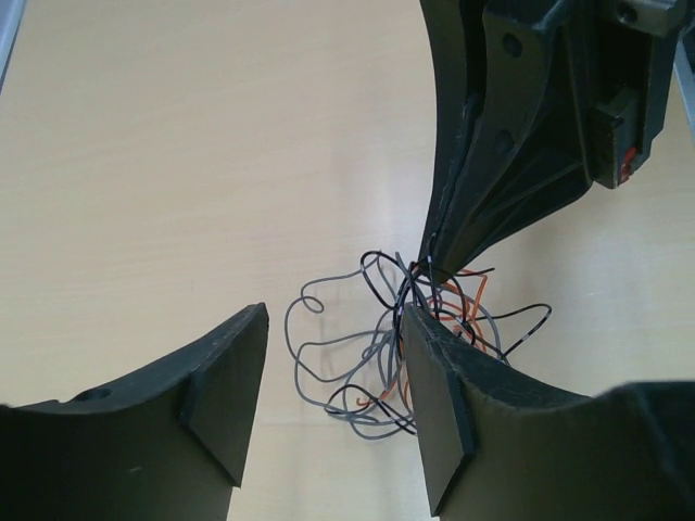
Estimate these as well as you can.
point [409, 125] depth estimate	34.5 cm.
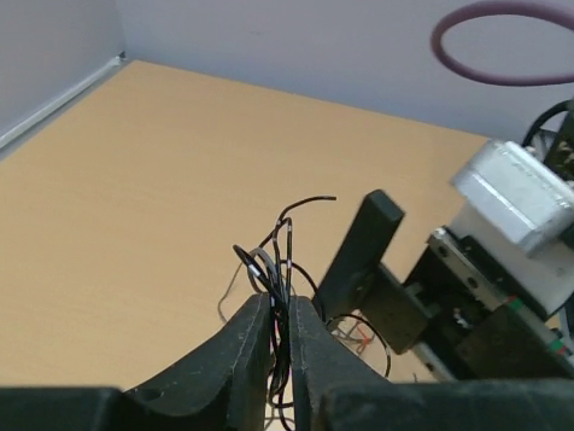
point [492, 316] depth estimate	20.2 cm.
